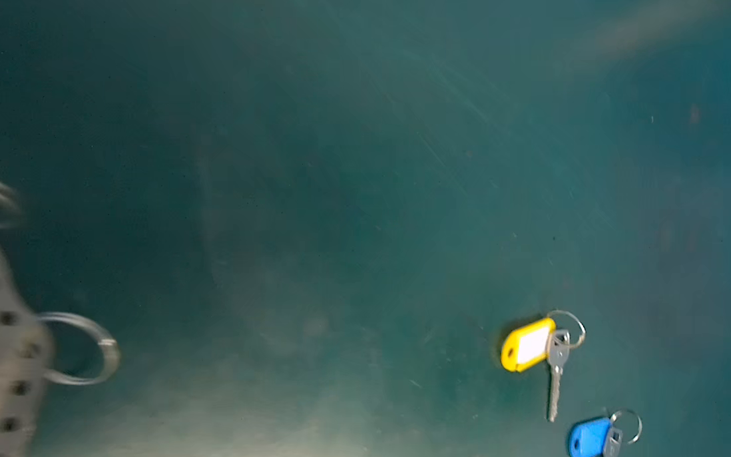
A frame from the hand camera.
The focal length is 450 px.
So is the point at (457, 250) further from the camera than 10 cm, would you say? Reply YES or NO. YES
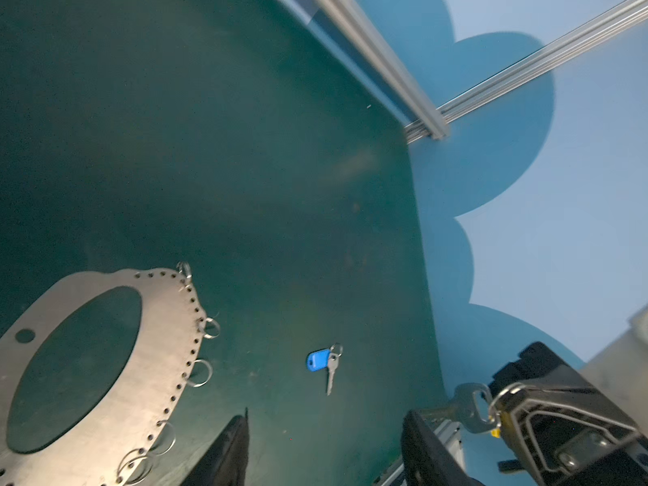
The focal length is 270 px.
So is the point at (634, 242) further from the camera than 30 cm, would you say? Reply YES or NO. YES
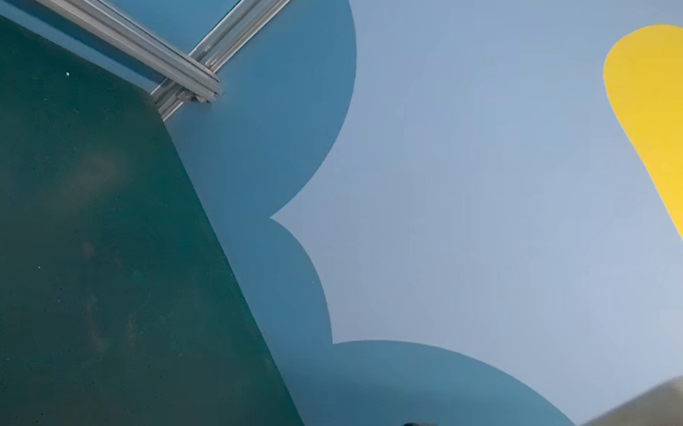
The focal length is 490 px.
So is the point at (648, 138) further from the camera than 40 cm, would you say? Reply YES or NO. YES
